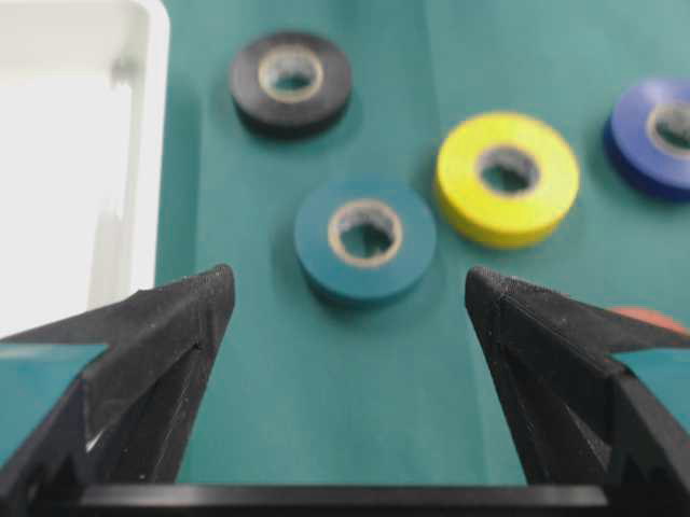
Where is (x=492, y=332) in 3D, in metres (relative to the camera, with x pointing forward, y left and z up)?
(0.148, -0.034, -0.017)

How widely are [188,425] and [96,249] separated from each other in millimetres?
238

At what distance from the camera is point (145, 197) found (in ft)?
1.05

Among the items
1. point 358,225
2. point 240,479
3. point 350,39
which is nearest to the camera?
point 240,479

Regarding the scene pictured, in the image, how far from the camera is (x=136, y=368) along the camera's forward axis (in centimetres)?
10.9

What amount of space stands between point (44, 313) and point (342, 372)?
14.9cm

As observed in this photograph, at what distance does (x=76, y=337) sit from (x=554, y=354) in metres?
0.08

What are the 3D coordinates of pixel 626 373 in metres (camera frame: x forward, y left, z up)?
(0.092, -0.039, -0.016)

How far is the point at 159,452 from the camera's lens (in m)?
0.13

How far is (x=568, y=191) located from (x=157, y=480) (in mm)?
289

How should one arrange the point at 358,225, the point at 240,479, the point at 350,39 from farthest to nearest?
1. the point at 350,39
2. the point at 358,225
3. the point at 240,479

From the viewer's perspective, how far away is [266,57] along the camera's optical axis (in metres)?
0.40

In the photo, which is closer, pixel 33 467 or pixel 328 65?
pixel 33 467

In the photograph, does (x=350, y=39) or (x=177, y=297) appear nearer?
(x=177, y=297)

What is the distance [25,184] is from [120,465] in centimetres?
28.8

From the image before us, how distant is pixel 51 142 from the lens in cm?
38.5

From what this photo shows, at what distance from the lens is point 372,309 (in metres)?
0.34

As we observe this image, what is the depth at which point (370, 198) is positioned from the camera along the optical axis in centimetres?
35.5

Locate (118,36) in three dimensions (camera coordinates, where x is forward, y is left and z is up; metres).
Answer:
(0.401, 0.127, 0.128)

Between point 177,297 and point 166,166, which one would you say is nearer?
point 177,297

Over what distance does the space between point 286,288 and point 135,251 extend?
7.9cm

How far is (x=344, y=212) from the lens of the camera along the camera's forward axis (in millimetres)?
351

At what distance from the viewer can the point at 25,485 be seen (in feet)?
0.27
